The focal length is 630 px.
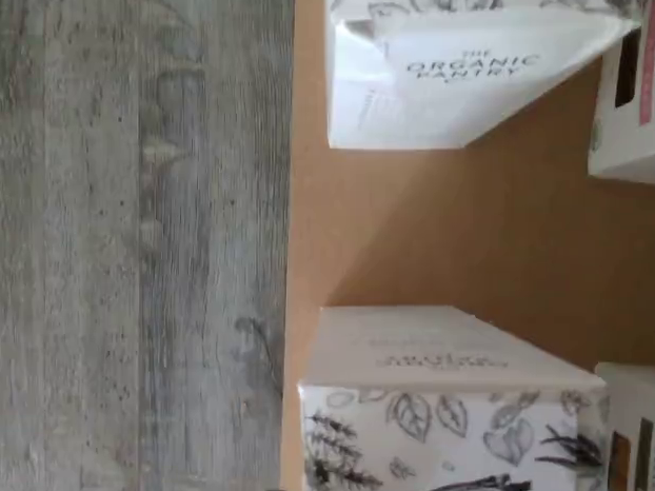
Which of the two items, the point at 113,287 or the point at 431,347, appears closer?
the point at 431,347

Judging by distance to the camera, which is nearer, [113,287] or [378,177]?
[378,177]

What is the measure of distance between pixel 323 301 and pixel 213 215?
0.350 ft

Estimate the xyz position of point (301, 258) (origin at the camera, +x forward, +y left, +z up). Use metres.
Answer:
(0.313, 0.013, -0.006)

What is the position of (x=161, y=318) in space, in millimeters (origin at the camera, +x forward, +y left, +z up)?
(382, 99, -44)

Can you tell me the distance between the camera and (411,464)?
12.5 cm

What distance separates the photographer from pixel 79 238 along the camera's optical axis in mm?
379

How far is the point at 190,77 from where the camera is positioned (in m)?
0.380

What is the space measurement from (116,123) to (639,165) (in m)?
0.282

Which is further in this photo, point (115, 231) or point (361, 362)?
point (115, 231)

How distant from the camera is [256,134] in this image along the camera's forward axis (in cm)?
38.2

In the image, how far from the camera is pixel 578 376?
0.445 feet

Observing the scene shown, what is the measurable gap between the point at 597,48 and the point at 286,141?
0.844 feet

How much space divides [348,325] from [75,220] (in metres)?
0.221

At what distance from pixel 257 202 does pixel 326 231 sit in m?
0.084

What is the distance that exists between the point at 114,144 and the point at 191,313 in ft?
0.358

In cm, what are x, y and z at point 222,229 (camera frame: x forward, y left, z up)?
(38.2, 6.3, 1.0)

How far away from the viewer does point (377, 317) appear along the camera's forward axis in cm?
25.2

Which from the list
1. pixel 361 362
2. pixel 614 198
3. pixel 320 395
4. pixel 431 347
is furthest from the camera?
pixel 614 198

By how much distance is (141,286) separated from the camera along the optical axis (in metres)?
0.381

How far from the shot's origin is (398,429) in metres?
0.126

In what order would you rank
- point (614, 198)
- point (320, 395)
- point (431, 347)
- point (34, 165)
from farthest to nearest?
point (34, 165) → point (614, 198) → point (431, 347) → point (320, 395)

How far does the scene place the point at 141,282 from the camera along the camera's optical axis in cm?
38.1
